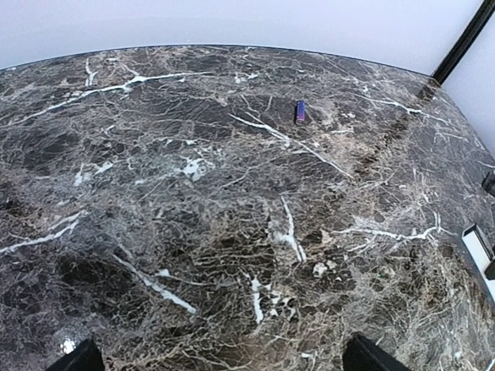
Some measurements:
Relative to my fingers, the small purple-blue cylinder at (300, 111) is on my right.
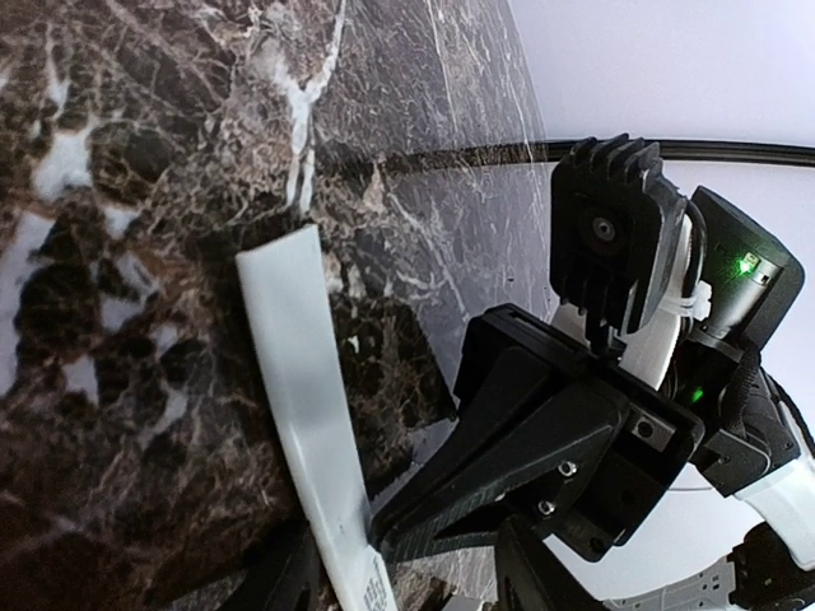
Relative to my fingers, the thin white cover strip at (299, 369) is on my left.
